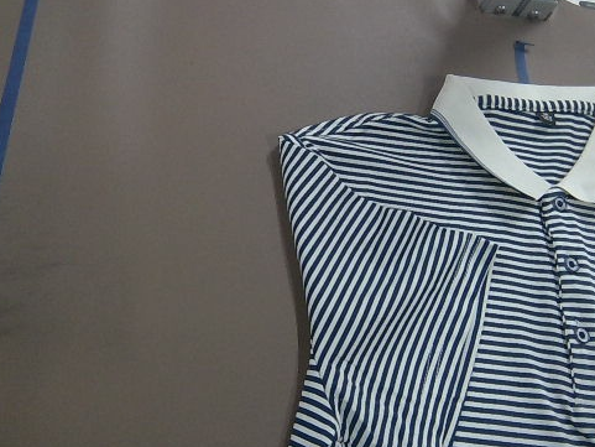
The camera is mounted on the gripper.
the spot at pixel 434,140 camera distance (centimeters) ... 44.5
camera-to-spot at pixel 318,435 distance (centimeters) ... 33.5
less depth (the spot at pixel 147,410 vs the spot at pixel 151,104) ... spot at pixel 147,410
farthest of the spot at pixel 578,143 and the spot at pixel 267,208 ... spot at pixel 578,143
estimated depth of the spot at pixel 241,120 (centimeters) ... 41.8
